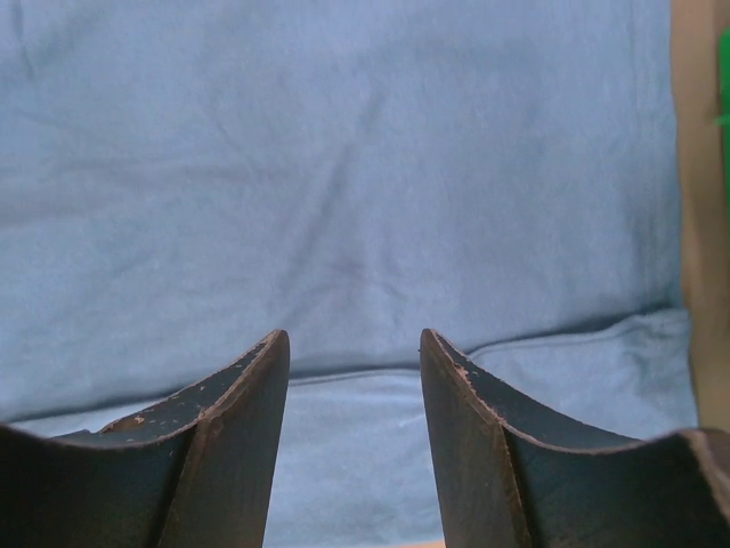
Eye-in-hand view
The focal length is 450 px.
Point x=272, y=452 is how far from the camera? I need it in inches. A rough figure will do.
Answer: Maybe 5 in.
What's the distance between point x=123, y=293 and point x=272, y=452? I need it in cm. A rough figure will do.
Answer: It's about 20 cm.
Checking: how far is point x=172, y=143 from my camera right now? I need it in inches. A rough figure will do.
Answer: Looks like 10 in.
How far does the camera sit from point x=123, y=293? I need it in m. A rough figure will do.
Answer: Estimated at 0.27 m.
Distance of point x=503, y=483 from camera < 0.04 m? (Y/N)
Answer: N.
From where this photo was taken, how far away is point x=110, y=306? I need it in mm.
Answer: It's 271 mm away.
